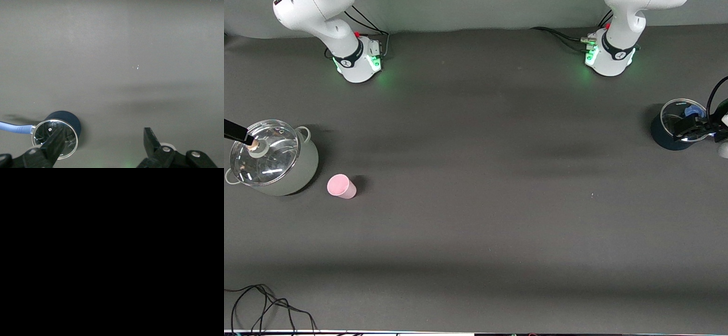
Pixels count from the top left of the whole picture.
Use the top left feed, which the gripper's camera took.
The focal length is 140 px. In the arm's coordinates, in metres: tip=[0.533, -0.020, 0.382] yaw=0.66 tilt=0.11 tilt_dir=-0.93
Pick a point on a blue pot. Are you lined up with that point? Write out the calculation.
Blue pot: at (68, 119)
Spot straight below the gripper: (110, 81)
Gap right in the picture ~ -0.170 m
Gap up in the picture ~ -0.140 m
Picture right, in the arm's axes = (cos(yaw), sin(yaw)) = (cos(0.66), sin(0.66)) = (0.790, 0.613)
Picture up, in the arm's axes = (-sin(yaw), cos(yaw)) = (-0.613, 0.790)
Move = gap right * picture right + gap up * picture up = -0.170 * (0.790, 0.613) + (-0.140) * (-0.613, 0.790) = (-0.048, -0.215) m
New position = tip + move = (0.533, -0.020) + (-0.048, -0.215) = (0.485, -0.235) m
Length of the move = sqrt((-0.048)**2 + (-0.215)**2) = 0.220 m
Lined up (within 0.02 m)? 0.220 >= 0.02, so no
